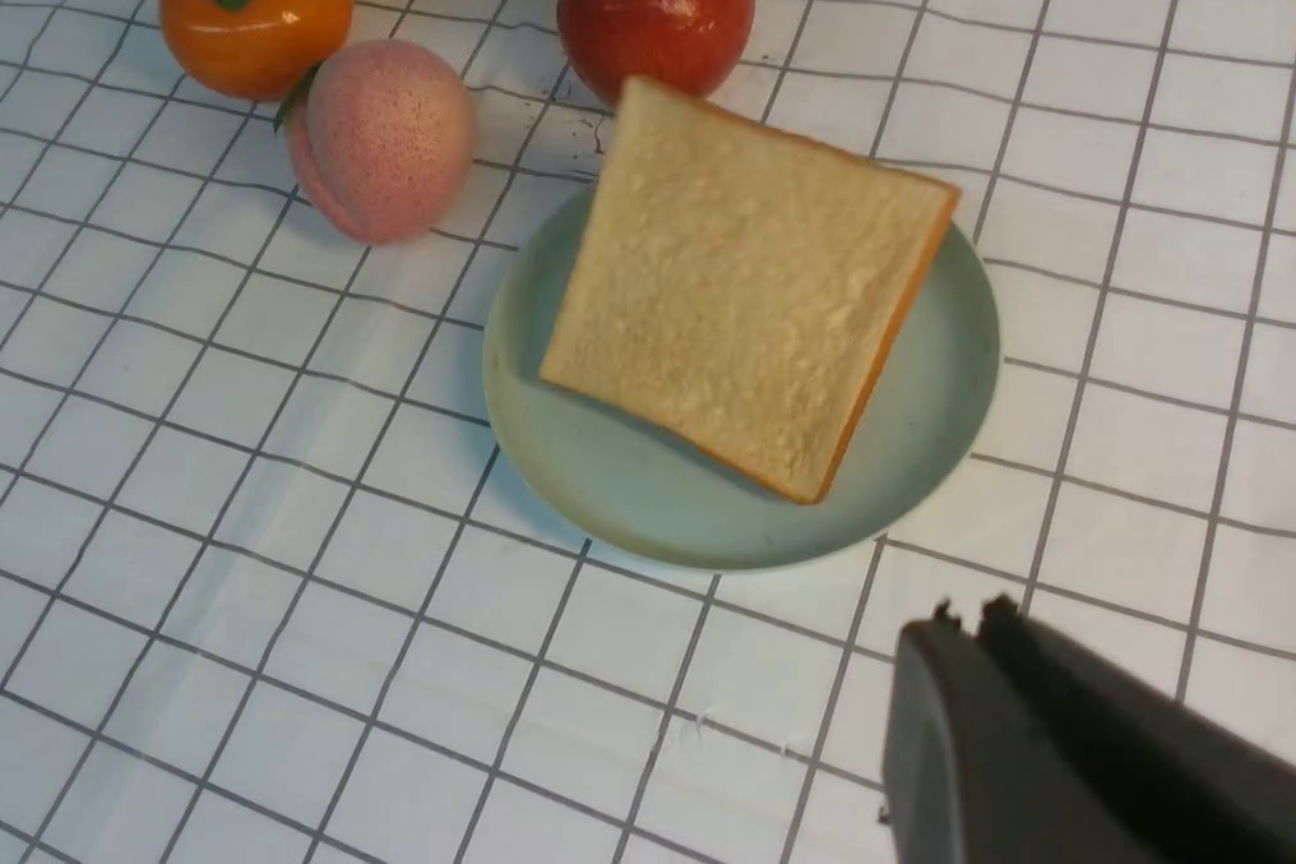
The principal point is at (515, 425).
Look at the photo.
<question>Please state where the peach is relative to the camera as three numbers (x, y, z) in inches, using axes x right, y up, z forward.</question>
<answer>(-2.0, 4.5, 17.6)</answer>
<question>how far is the slice from the camera along each axis (x right, y up, z forward)? give three numbers in inches.</question>
<answer>(3.4, 2.6, 16.2)</answer>
